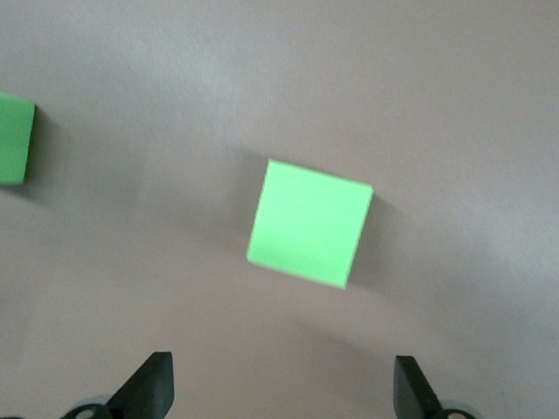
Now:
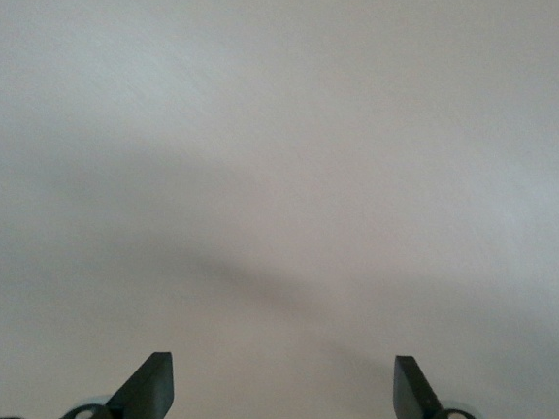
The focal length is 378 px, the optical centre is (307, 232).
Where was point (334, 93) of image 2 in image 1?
[543, 353]
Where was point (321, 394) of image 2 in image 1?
out of view
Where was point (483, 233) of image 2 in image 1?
out of view
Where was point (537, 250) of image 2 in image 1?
out of view
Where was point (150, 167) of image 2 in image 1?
[360, 388]
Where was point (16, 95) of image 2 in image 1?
[241, 309]
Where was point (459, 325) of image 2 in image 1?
out of view
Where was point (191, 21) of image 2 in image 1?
[424, 273]
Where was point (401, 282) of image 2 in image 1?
out of view
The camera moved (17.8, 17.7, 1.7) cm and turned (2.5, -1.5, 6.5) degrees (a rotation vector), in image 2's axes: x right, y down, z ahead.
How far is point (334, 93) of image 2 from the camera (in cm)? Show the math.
Match in image 1: (543, 353)
Lens distortion: small
Corrected for the turn = (543, 353) rotated by (-2.5, 1.5, -6.5) degrees = (574, 345)
Parallax in y = 345 - 93 = 252 px
Pixels from centre = 345 - 232 = 113 px
Depth = (focal length * move down - pixels from centre * move ahead) / parallax = (378 * 17.7 - 113 * 1.7) / 252 = (6690.6 - 192.1) / 252 = 6498.5 / 252 = 25.8 cm
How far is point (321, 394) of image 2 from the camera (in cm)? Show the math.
Match in image 1: out of view, so can't triangulate
Depth ~ 28.3 cm
